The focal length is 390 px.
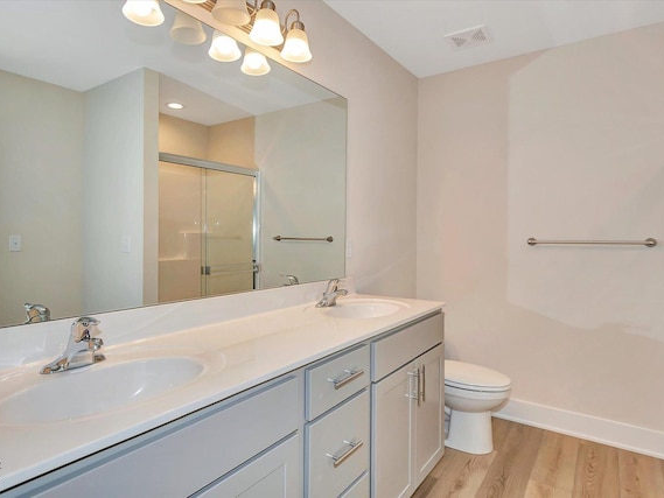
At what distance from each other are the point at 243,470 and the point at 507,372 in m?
2.20

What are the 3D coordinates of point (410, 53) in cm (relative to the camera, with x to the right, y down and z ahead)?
(50, -125, 250)

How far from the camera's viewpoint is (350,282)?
224cm

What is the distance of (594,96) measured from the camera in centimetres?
229

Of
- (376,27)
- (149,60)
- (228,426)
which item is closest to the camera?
(228,426)

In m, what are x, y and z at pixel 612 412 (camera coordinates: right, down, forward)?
(1.63, 0.95, 2.27)

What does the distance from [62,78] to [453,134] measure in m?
2.35

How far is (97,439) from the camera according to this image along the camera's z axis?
2.08 feet

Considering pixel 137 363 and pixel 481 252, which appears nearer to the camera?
pixel 137 363

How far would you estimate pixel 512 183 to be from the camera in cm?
255

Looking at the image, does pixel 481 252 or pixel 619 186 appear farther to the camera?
pixel 481 252

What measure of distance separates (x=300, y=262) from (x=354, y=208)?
50 centimetres

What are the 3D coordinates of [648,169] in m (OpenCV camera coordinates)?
(1.75, -0.44, 2.16)

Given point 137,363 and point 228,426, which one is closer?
point 228,426

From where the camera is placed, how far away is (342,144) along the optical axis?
7.12 ft

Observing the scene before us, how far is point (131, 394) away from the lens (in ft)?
3.32

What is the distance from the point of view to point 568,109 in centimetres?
236

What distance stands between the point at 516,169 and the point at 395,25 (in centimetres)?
117

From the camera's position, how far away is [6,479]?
534mm

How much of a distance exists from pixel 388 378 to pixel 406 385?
0.58 ft

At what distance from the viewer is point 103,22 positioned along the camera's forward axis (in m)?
1.18

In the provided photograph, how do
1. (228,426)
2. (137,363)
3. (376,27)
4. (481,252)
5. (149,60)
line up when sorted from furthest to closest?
1. (481,252)
2. (376,27)
3. (149,60)
4. (137,363)
5. (228,426)

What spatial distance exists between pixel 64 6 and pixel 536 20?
2.20 meters
